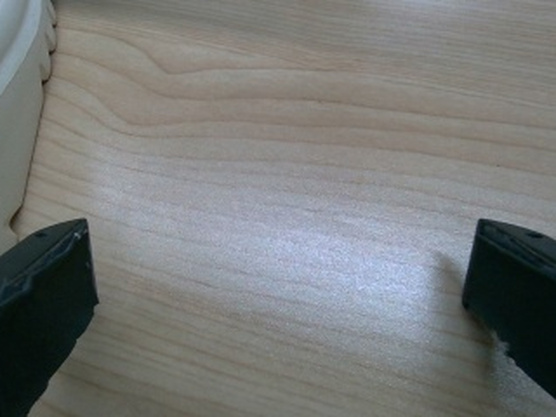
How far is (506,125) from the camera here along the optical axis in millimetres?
125

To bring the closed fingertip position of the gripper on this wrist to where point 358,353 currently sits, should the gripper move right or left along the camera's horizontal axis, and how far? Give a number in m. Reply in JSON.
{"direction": "right", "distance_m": 0.022}

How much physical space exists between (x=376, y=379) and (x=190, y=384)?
4.7 cm

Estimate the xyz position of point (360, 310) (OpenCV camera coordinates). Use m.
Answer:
(0.022, 0.027, 0.103)

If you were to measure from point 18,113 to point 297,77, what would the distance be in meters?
0.097

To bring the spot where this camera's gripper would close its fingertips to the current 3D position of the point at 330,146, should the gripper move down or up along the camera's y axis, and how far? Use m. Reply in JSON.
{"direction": "up", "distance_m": 0.026}

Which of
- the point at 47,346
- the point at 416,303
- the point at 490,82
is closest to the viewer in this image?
the point at 47,346

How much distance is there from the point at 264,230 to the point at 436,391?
60 mm

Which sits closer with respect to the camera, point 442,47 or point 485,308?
point 485,308

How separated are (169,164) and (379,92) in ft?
0.246

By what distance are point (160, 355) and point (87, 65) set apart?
0.114 m

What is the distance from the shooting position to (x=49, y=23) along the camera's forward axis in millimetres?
146

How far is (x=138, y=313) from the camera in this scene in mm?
104

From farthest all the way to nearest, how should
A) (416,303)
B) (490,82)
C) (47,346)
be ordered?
1. (490,82)
2. (416,303)
3. (47,346)

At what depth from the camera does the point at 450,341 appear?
0.100 meters

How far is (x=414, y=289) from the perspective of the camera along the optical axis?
10.5cm

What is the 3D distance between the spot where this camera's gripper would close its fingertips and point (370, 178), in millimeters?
34

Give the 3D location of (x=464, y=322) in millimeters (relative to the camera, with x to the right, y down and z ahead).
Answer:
(48, 29, 102)

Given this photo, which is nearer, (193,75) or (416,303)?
(416,303)

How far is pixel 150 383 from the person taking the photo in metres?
0.097

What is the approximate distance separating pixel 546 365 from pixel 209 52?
0.134m

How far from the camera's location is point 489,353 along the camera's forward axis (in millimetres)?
99

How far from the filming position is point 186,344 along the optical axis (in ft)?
0.330

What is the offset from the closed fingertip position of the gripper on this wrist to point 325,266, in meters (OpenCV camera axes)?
(0.015, 0.010, -0.004)

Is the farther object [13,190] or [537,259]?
[13,190]

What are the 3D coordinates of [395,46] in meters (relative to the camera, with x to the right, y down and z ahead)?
(0.042, -0.058, 0.139)

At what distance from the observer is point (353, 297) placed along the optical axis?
10.5 cm
